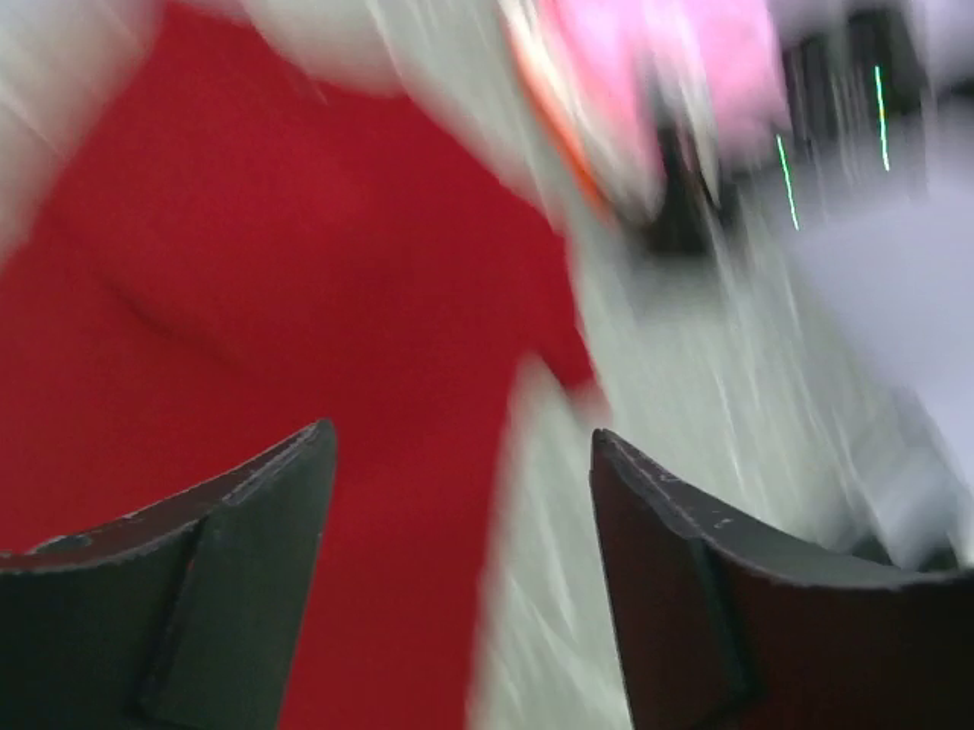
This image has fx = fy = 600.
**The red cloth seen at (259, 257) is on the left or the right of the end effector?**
left

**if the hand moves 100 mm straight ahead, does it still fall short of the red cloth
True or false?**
true

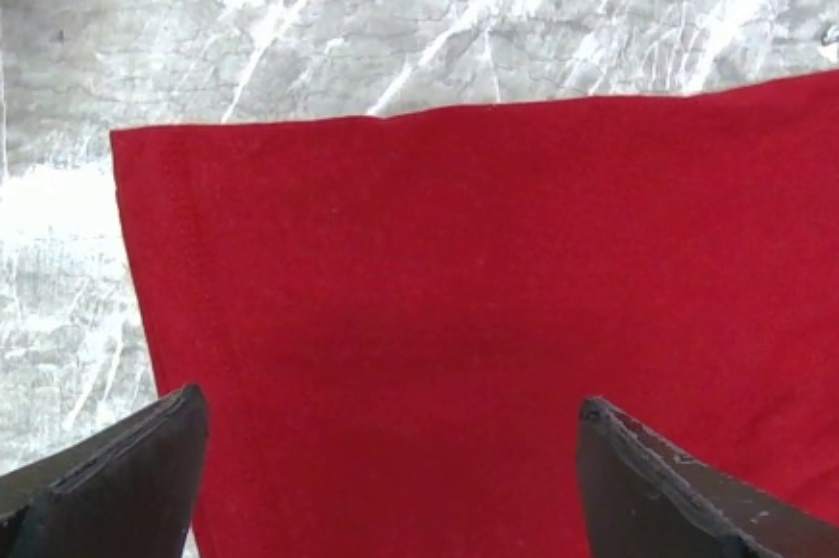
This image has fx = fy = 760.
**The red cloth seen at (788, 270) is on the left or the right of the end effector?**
right

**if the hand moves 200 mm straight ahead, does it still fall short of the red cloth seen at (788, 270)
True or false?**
false

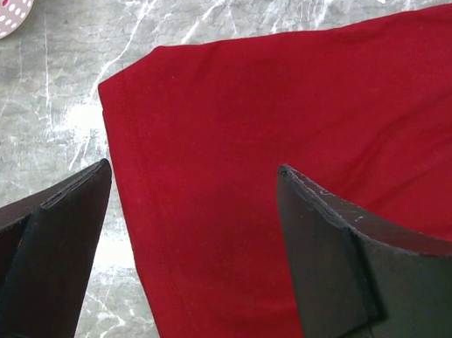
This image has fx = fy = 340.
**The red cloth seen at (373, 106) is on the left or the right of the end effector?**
right

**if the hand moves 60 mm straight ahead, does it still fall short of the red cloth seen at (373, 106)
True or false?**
true

